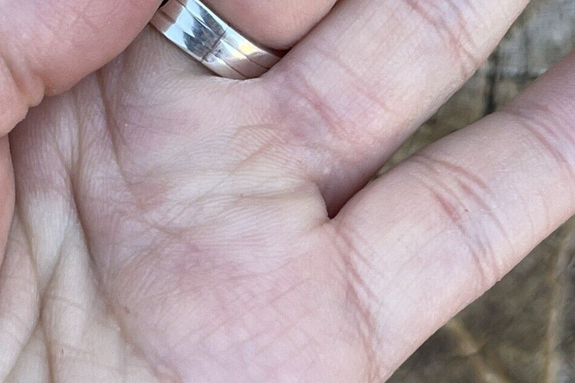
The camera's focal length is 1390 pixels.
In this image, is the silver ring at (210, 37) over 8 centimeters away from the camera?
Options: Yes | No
Yes
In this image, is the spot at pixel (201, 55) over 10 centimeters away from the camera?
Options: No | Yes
Yes
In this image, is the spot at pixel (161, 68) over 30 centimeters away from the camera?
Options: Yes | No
No
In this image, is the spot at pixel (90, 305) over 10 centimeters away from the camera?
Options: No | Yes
Yes
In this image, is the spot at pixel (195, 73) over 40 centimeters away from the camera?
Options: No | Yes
No
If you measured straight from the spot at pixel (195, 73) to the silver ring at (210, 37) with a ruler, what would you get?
0.005 meters
